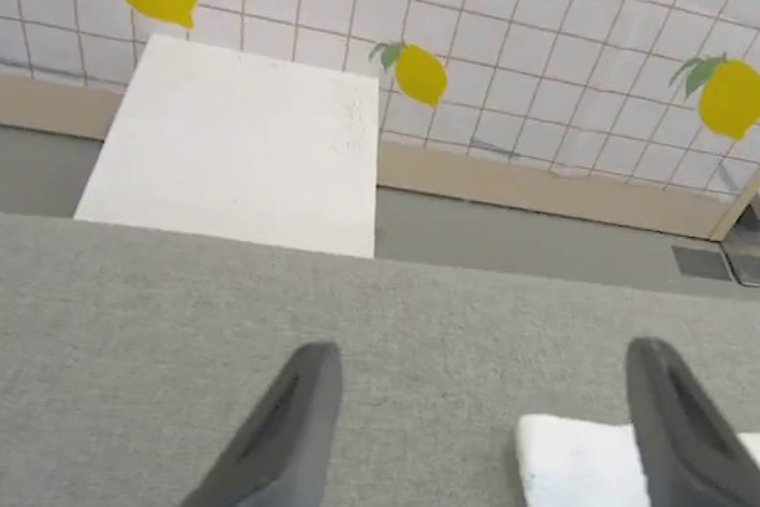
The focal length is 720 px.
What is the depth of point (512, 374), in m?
0.26
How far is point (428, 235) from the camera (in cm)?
83.1
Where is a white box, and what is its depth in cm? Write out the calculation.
Position in the image: (237, 149)
Edge pixels: (113, 121), (377, 157)
Size in the image = sqrt((377 - 113)^2 + (157 - 121)^2) = 266 px
Physical size ≈ 22.5 cm
Distance from the camera = focal length * physical size / size in the image = 720 * 22.5 / 266 = 60.9 cm
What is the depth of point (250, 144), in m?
0.63
